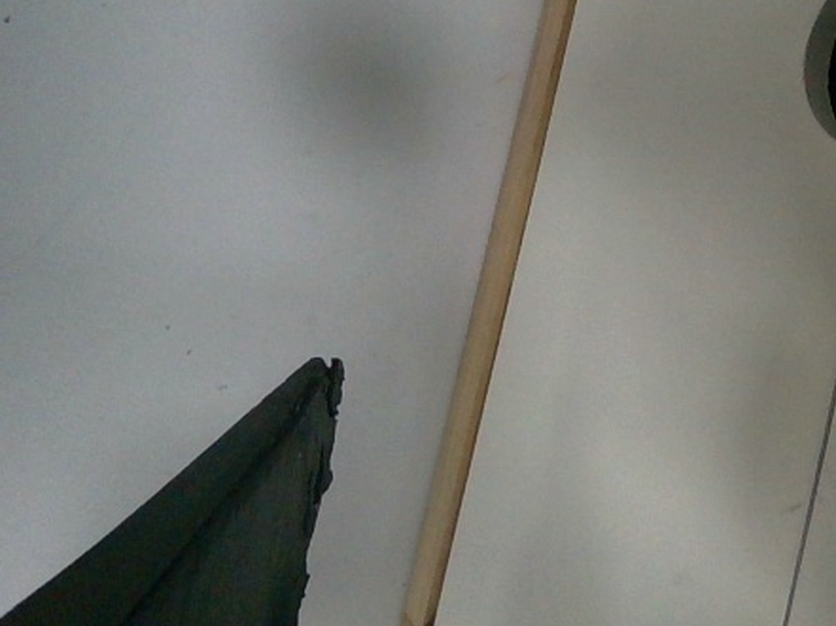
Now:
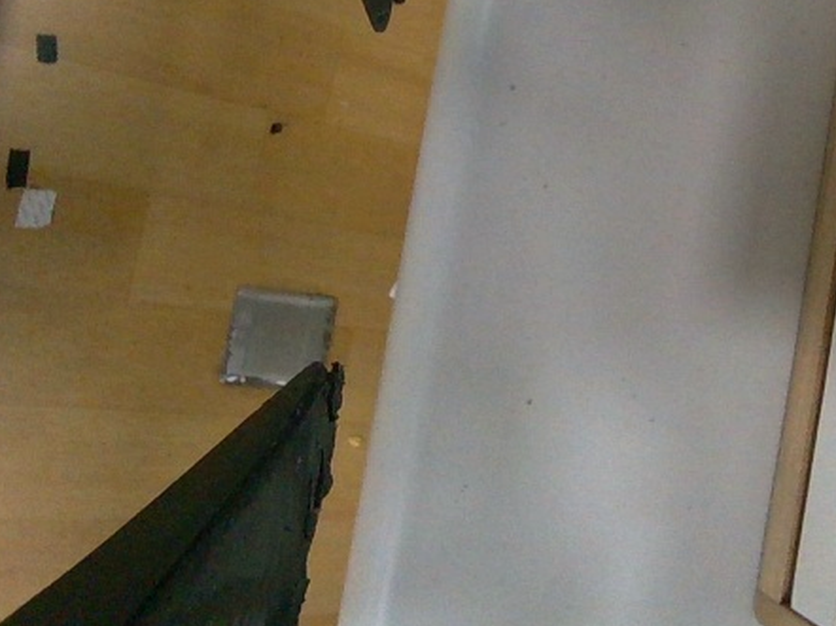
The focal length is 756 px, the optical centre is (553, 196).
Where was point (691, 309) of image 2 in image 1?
[271, 238]
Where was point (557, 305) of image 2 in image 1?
[10, 219]
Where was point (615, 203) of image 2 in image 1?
[134, 73]
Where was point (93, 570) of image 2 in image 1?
on the gripper
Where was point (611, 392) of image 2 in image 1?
[119, 353]
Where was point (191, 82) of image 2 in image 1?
out of view
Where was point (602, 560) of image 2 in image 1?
hidden
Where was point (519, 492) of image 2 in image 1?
out of view
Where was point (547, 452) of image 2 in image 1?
out of view
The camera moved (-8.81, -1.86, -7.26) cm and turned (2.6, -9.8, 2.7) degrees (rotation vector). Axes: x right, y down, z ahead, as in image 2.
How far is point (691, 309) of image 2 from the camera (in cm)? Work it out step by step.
Match in image 1: (271, 238)
Lens distortion: small
Without the rotation = (271, 238) rotated by (-2.6, 9.8, -2.7) degrees = (413, 280)
Parallax in x = 413 - 691 = -278 px
Pixels from centre = 413 - 553 = -140 px
Depth = (focal length · move right - pixels from centre · move ahead) / parallax = (756 · (-8.81) - (-140) · (-7.26)) / (-278) = (-6660.36 - 1016.4) / (-278) = -7676.76 / (-278) = 27.6 cm
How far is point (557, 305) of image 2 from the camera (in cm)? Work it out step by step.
Match in image 1: (10, 219)
Lens distortion: small
Without the rotation = (10, 219) rotated by (-2.6, 9.8, -2.7) degrees = (187, 270)
Parallax in x = 187 - 557 = -370 px
Pixels from centre = 187 - 553 = -366 px
Depth = (focal length · move right - pixels from centre · move ahead) / parallax = (756 · (-8.81) - (-366) · (-7.26)) / (-370) = (-6660.36 - 2657.16) / (-370) = -9317.52 / (-370) = 25.2 cm
